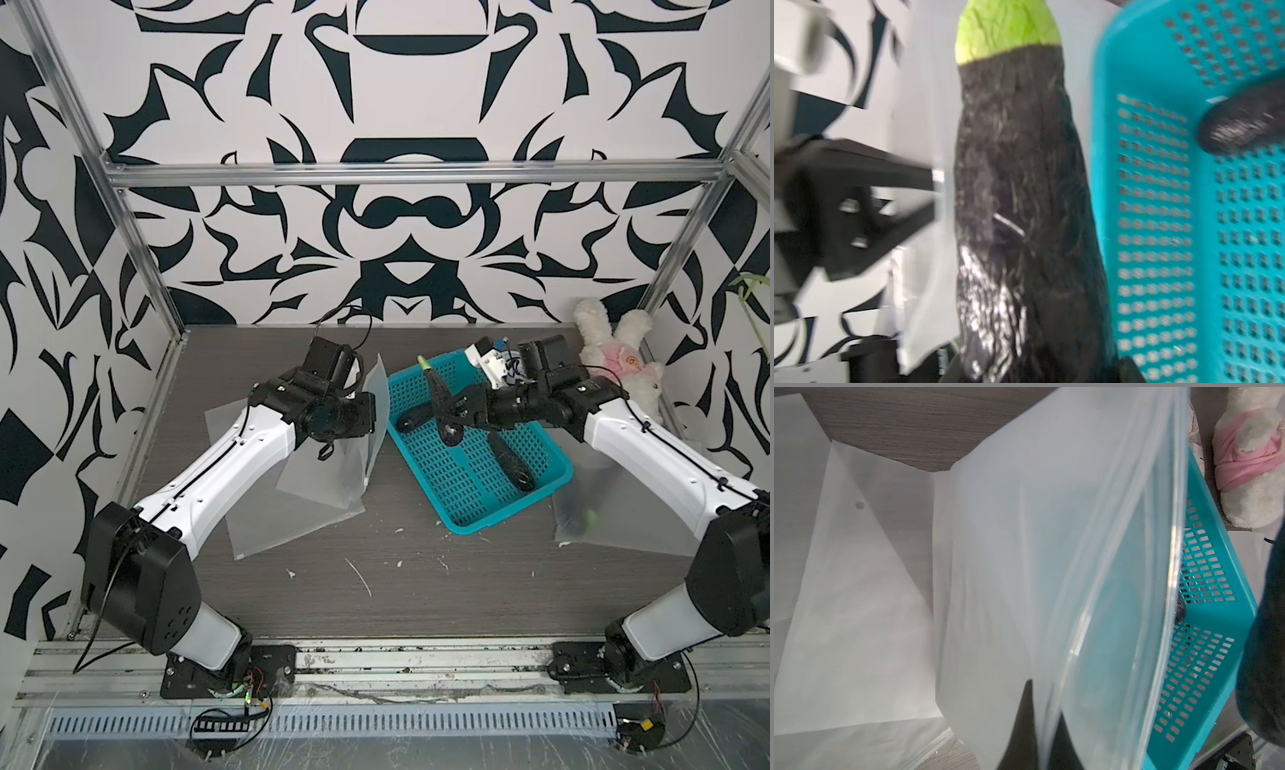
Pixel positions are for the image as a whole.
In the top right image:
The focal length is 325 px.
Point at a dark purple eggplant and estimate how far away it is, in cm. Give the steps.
Pixel: (1025, 194)
Opposite edges: (955, 206), (1090, 198)
Size in the image = √((1090 - 955)² + (206 - 198)²) = 135 px
True size ≈ 3.1 cm
Distance = focal length · true size / size in the image = 325 · 3.1 / 135 = 7.5 cm
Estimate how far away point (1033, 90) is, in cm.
7.4
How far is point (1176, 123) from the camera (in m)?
0.269
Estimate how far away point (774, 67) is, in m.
0.149
